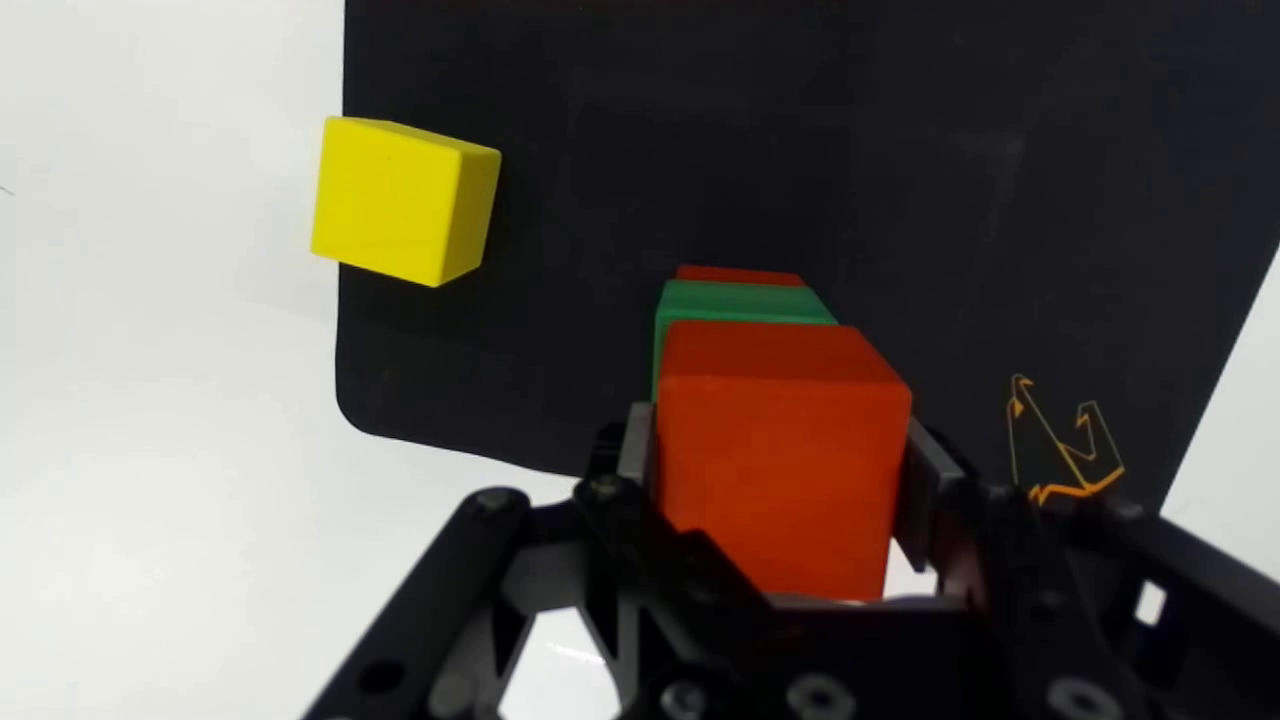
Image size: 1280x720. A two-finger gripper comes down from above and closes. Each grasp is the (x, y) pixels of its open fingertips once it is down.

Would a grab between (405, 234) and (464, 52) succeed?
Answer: No

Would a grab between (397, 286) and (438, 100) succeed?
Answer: Yes

